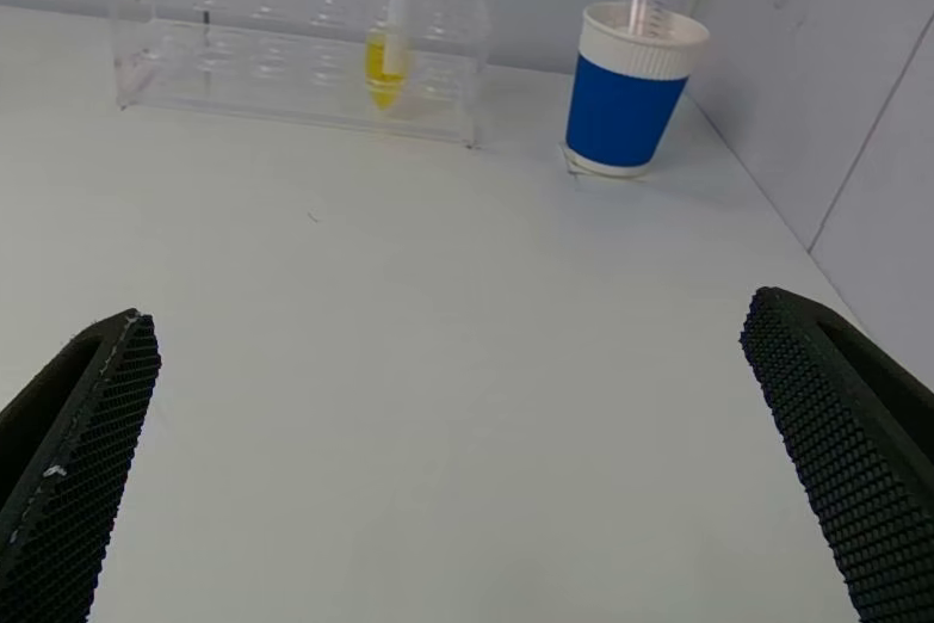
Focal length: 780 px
Is the cup located at (636, 67)'s width bigger than 10cm? Format: JSON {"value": false}
How long is the cup located at (636, 67)? Use centimetres. Format: JSON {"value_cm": 8.8}
What is the depth value of the cup located at (636, 67)? Use centimetres. Format: JSON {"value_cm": 45.6}
